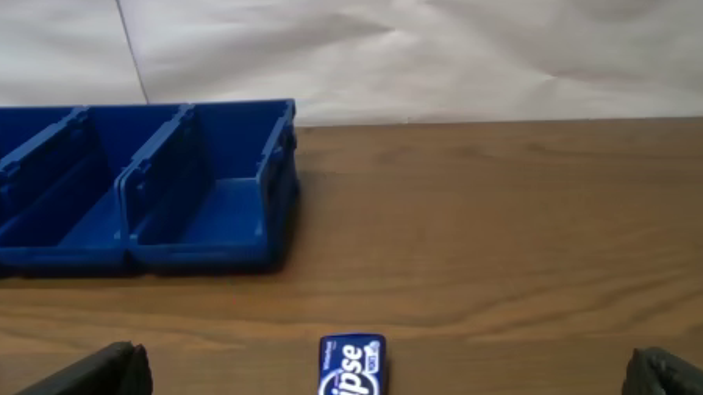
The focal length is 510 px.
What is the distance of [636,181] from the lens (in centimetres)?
46.2

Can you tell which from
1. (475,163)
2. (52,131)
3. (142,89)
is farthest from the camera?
(142,89)

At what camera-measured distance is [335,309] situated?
349 mm

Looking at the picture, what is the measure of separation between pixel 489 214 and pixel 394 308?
13.9 centimetres

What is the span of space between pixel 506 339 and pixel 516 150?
0.271m

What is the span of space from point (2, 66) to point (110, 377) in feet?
2.123

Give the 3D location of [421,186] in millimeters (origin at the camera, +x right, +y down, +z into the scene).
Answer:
(67, -11, 482)

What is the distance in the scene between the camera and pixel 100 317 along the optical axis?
0.362 m

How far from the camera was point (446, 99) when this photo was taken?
58.4 cm

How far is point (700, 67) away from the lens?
542mm

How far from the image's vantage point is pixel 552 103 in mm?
577

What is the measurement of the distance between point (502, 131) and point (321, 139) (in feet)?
0.680

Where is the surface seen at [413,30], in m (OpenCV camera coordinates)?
(0.067, -0.179, 0.542)

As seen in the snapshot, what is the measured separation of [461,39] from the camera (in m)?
0.545

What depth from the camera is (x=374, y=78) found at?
576mm

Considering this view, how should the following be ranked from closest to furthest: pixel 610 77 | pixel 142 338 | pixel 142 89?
pixel 142 338, pixel 610 77, pixel 142 89

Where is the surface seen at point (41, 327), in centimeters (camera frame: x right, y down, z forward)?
(-20.5, 8.6, 35.7)

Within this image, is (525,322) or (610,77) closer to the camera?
(525,322)

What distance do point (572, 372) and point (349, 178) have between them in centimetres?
27.8

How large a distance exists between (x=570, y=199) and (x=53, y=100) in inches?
22.84

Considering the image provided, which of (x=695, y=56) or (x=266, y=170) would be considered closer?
(x=266, y=170)

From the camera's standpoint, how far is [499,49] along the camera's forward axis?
0.547 meters

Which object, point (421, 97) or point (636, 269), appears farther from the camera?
point (421, 97)
